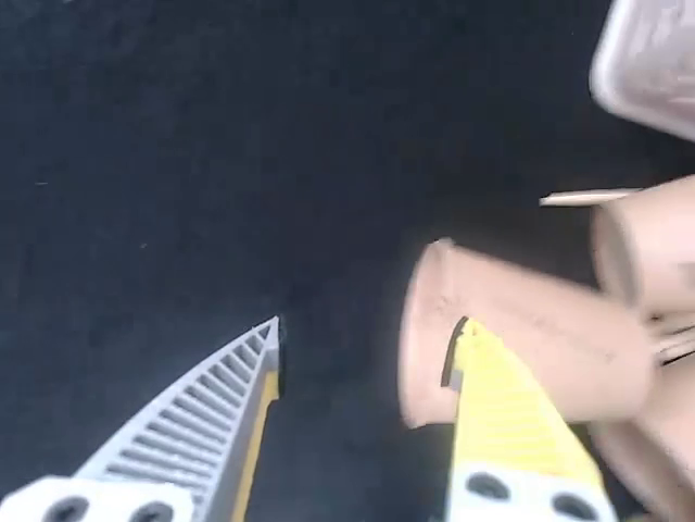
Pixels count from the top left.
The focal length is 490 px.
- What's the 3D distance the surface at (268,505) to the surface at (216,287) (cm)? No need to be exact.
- 11 centimetres or so.
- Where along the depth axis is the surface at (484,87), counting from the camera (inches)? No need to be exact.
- I'd say 9 inches.
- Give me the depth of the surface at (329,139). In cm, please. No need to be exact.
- About 23 centimetres.
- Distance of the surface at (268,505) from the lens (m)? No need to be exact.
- The surface at (268,505) sits about 0.25 metres away.
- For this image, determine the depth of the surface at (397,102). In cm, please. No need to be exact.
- Maybe 23 centimetres.
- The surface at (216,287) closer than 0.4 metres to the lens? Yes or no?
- Yes.
